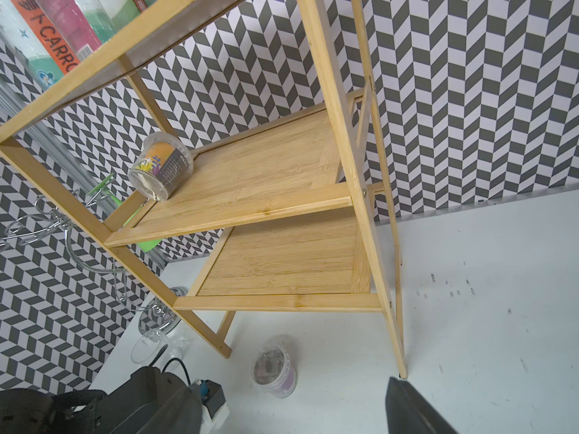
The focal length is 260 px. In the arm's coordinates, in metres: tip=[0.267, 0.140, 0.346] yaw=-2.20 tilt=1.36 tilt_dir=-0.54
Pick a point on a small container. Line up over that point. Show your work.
Small container: pixel (161, 166)
Where the gripper would land: below the picture
Offset right in the picture ~ -0.160 m
Offset up in the picture ~ 0.290 m
Picture right, in the arm's axes = (cos(yaw), sin(yaw)) = (cos(-2.20), sin(-2.20)) = (-0.589, -0.808)
Picture up, in the arm's axes = (-sin(yaw), cos(yaw)) = (0.808, -0.589)
Move = offset right * picture right + offset up * picture up = -0.160 * (-0.589, -0.808) + 0.290 * (0.808, -0.589) = (0.329, -0.042) m
Goal = tip + move = (0.267, 0.140) + (0.329, -0.042) = (0.596, 0.098) m
Distance to move = sqrt(0.329**2 + (-0.042)**2) = 0.332 m
Already lined up (within 0.02 m)? 0.332 >= 0.02, so no
